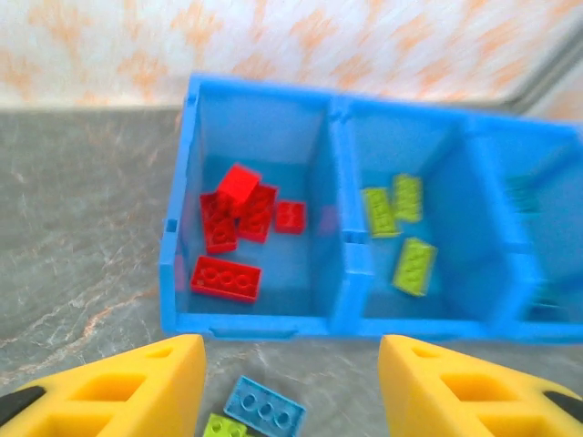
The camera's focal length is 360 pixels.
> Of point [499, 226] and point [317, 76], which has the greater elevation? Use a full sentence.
Of point [499, 226] and point [317, 76], point [499, 226] is higher.
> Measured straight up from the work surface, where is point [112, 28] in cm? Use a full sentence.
Measured up from the work surface, point [112, 28] is at 9.0 cm.
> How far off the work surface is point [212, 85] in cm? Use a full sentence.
Point [212, 85] is 10.9 cm above the work surface.
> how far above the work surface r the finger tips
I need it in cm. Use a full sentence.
The tool tip's height over the work surface is 26.5 cm.
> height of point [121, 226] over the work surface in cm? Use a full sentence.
Measured up from the work surface, point [121, 226] is at 0.0 cm.
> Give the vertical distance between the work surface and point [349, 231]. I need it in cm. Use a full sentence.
Measured up from the work surface, point [349, 231] is at 11.2 cm.
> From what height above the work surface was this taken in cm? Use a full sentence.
The lens's height over the work surface is 36.2 cm.
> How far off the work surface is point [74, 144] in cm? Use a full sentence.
Relative to the work surface, the height of point [74, 144] is 0.0 cm.
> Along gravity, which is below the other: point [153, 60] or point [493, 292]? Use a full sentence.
The one that's lower is point [153, 60].
